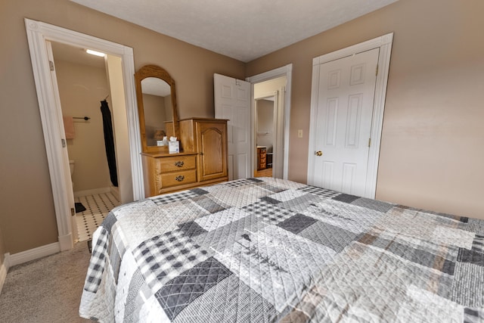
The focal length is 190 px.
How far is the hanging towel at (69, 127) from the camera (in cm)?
328.5
